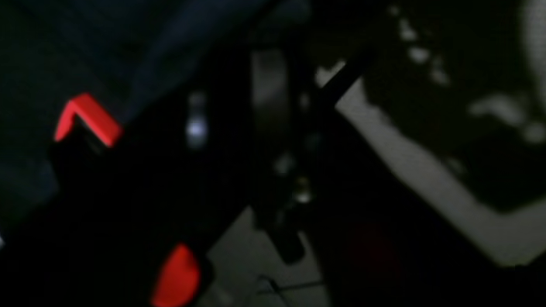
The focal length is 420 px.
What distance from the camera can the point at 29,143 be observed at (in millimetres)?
198

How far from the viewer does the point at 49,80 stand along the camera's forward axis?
170 mm

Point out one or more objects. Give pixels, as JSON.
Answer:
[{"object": "red-tipped clamp", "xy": [87, 119]}]

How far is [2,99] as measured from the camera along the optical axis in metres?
0.191

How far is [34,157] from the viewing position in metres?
0.200

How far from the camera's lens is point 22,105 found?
0.187m

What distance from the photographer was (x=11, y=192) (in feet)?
0.746
